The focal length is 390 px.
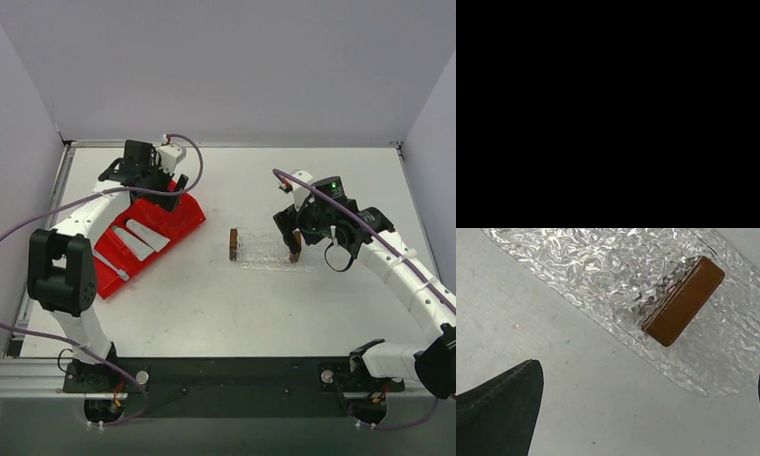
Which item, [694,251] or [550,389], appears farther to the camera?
[550,389]

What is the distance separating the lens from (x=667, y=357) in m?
0.322

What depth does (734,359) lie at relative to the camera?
0.321 meters

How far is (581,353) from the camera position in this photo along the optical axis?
0.324m

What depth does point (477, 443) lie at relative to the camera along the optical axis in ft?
0.335

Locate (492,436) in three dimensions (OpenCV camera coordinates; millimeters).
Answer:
(-31, 25, 110)

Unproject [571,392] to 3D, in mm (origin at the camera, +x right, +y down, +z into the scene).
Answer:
(-29, 41, 330)

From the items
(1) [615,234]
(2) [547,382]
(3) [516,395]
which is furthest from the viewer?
(2) [547,382]

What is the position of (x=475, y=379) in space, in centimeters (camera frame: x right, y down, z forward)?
(-10.6, 2.9, 33.0)

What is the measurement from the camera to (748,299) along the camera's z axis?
1.020 ft

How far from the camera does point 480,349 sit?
1.068 feet

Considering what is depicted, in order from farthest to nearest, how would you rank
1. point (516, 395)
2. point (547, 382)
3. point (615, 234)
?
point (547, 382) > point (615, 234) > point (516, 395)

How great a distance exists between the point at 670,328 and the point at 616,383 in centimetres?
10.6

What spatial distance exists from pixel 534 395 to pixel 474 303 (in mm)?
195

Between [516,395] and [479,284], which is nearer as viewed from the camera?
[516,395]

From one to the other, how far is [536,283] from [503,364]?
71 mm

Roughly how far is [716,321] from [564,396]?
14.1 centimetres

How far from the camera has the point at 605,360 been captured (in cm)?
32.5

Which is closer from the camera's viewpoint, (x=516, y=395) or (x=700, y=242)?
(x=516, y=395)

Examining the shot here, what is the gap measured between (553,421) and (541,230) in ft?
0.509

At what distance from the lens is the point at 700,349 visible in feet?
1.051

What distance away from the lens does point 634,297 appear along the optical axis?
0.310 m

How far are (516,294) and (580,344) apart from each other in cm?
6.3
